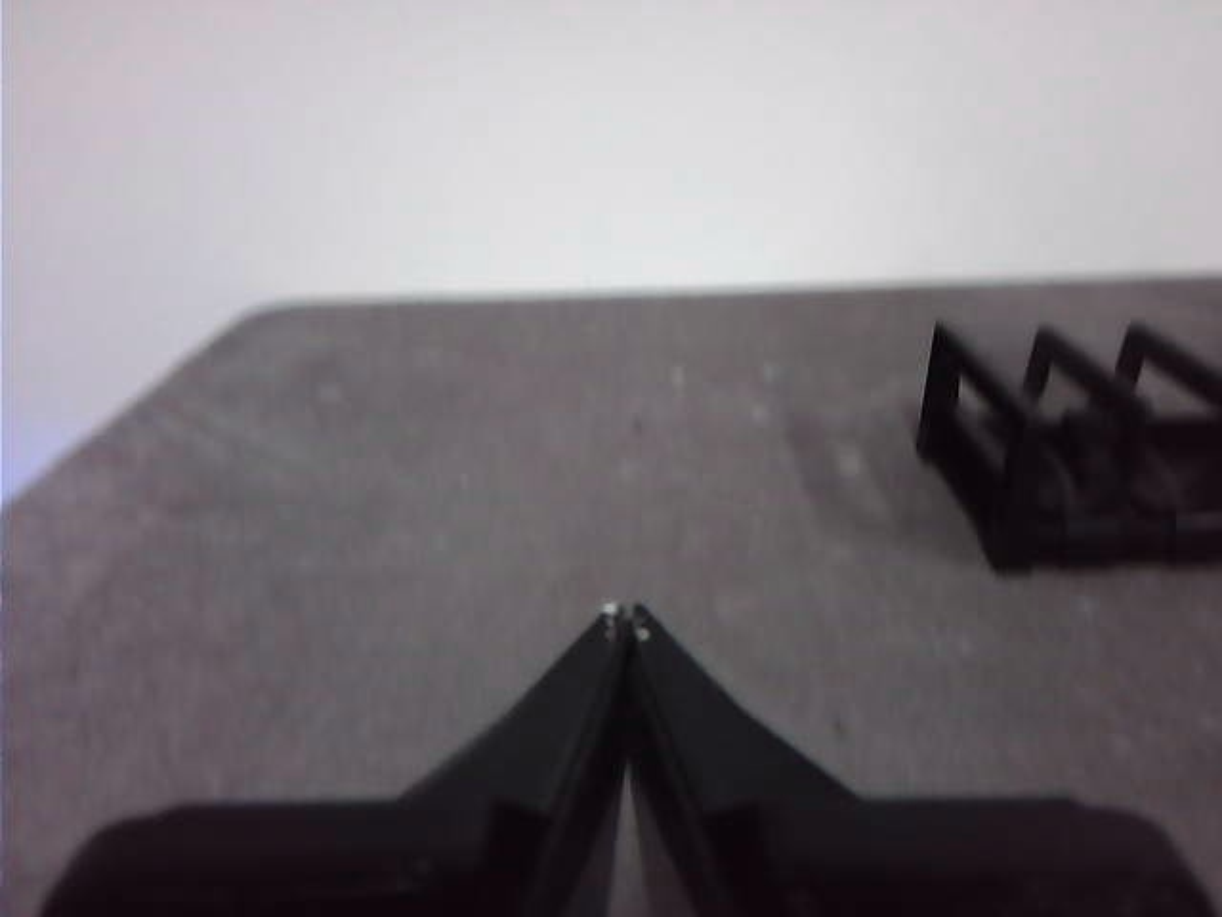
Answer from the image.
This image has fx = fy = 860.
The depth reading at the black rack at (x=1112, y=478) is 15.8 in.
